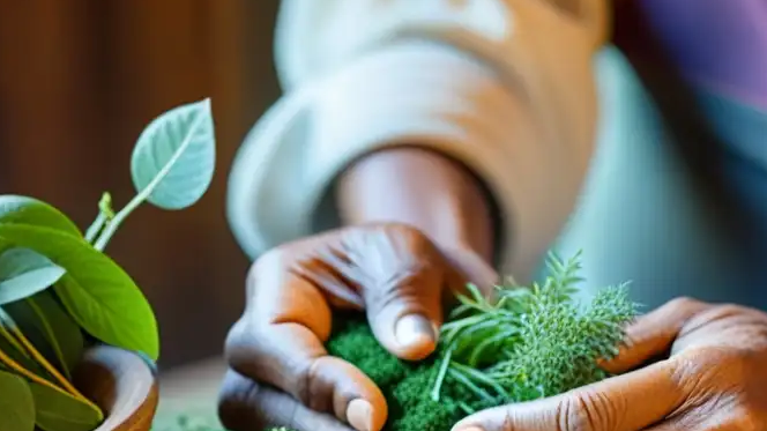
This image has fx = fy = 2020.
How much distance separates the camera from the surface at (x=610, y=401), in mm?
Around 725 mm.
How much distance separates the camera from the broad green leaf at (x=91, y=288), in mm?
Around 737 mm.
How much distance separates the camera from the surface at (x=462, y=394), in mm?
Around 761 mm.
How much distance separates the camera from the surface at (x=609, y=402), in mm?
Around 725 mm.
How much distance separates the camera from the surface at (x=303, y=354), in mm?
Around 768 mm.
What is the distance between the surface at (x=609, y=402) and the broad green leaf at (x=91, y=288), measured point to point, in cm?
Somewhere around 19 cm.
